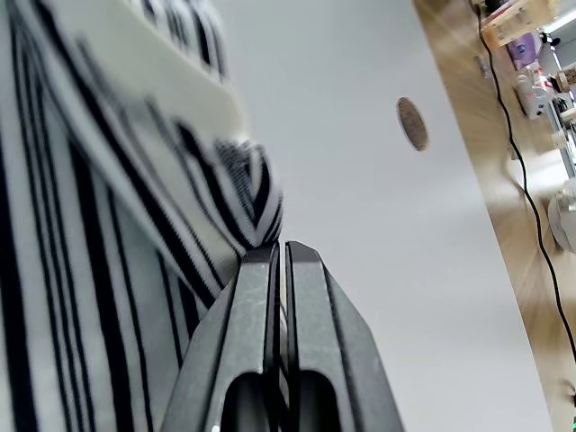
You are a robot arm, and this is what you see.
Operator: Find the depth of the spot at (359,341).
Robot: Approximately 0.062 m
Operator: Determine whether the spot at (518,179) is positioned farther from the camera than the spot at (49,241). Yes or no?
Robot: Yes
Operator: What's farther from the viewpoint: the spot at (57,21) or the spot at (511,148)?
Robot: The spot at (511,148)
